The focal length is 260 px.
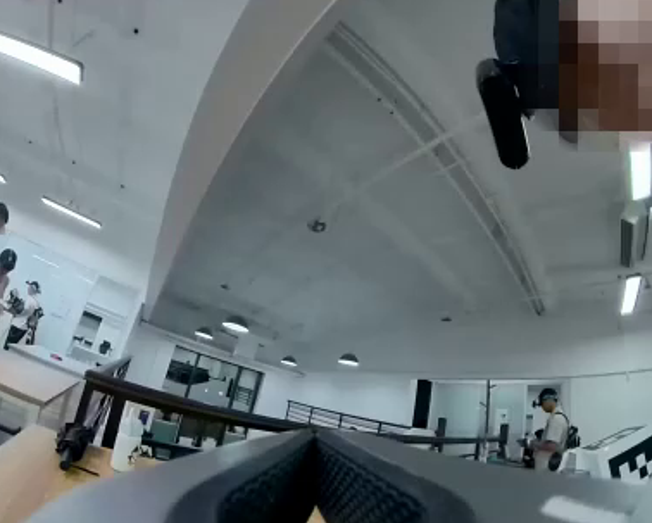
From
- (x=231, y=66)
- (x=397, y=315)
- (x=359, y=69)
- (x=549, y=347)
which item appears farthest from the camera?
(x=397, y=315)

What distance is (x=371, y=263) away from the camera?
424.5cm

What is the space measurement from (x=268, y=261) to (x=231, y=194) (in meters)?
1.585

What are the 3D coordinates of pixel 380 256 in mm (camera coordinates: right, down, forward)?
(845, -90, 4037)

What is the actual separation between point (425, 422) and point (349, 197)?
5.006 meters

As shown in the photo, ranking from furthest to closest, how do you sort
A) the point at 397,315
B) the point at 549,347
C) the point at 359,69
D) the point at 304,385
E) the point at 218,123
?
the point at 304,385 > the point at 397,315 > the point at 549,347 > the point at 359,69 > the point at 218,123

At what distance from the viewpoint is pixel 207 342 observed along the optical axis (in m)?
5.897

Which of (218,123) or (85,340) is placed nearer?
(218,123)

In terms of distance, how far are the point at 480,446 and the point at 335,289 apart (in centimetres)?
366.9

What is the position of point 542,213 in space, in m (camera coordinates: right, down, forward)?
(2.462, -0.621, 2.537)

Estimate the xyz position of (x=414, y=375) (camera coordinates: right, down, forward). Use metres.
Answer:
(1.961, 2.427, 5.150)

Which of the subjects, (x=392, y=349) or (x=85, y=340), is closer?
(x=85, y=340)

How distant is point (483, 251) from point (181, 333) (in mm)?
6613

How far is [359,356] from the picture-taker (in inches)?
243.18

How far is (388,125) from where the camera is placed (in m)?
2.325

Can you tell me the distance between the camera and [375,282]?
4.693m

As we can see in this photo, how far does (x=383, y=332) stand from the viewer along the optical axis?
6037mm

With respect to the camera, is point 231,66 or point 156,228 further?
point 156,228

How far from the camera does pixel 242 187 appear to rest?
10.767 feet

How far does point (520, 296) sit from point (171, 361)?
7.611 m

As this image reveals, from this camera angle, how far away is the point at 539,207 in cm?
249.4

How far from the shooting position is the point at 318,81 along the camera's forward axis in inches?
82.36

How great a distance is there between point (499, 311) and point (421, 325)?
5.492 ft
